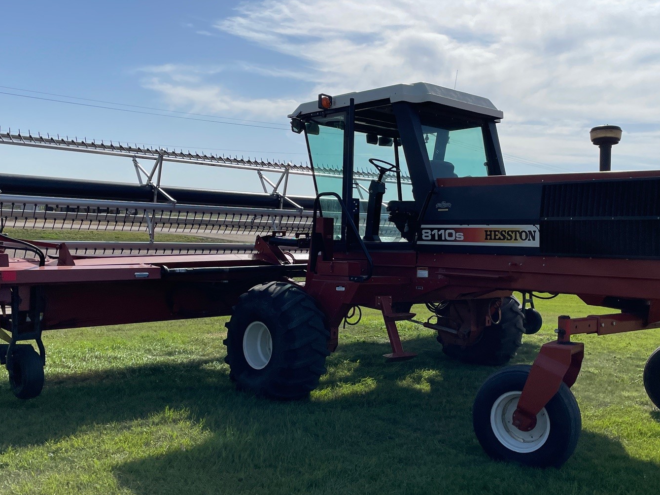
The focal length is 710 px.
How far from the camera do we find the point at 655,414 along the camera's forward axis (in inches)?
229

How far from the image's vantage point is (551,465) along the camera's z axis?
173 inches

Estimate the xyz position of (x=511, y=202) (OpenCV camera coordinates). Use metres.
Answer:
(1.36, -0.34, 5.33)

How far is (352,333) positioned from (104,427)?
5278 mm

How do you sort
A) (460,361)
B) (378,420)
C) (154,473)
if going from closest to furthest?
(154,473) < (378,420) < (460,361)

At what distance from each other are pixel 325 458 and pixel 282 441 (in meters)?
0.43

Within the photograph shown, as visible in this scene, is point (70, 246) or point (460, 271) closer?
point (460, 271)

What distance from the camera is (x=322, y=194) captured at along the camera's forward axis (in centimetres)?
673

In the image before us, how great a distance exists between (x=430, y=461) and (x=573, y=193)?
2.09 meters

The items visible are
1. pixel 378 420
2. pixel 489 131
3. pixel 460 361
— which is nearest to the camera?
pixel 378 420

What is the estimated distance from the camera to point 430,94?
597 cm

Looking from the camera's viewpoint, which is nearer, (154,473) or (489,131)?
(154,473)

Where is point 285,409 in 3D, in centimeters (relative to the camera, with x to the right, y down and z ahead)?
(-36, 131, 575)

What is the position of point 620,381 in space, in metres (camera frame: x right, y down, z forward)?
(2.92, 1.35, 7.06)

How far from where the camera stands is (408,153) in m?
6.09

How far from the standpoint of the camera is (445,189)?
5.87m

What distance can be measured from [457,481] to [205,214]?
6.50 m

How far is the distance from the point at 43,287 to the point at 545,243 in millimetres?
4232

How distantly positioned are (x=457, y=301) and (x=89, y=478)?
152 inches

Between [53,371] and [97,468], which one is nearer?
[97,468]

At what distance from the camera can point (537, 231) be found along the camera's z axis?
16.9 ft

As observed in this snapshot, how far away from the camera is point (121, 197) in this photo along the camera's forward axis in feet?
30.5

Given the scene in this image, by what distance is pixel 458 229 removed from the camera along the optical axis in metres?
5.74
